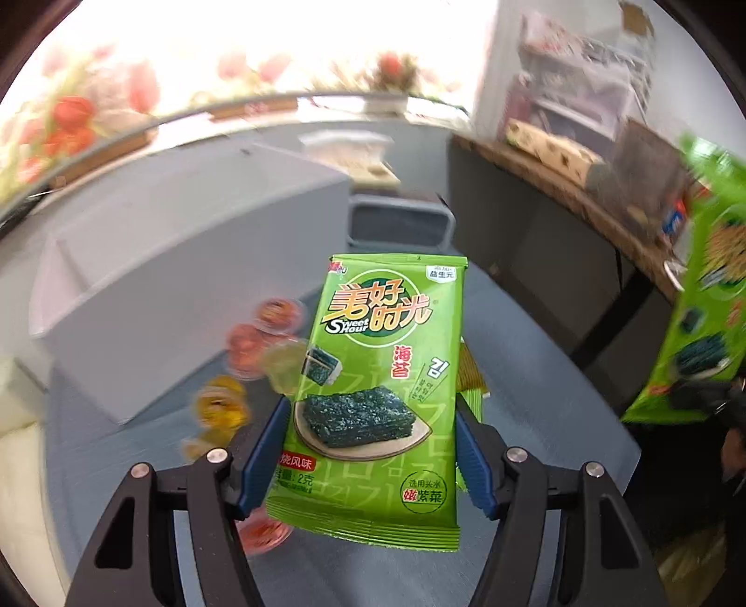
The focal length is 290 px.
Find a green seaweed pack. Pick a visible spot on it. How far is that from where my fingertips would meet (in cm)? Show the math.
Where the fingertips would meet: at (367, 398), depth ≈ 13.1 cm
Green seaweed pack: at (366, 469), depth ≈ 9.3 cm
Forward = object depth - fingertip depth = 9.3 - 13.1 = -3.8 cm
Right of the fingertips ≈ 0.0 cm
Down from the fingertips ≈ 1.7 cm
Straight-line distance = √(forward² + right² + down²) = √((-3.8)² + 0.0² + 1.7²) = 4.2 cm
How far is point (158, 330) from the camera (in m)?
0.152
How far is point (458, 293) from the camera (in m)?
0.121
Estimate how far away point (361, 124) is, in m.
0.461
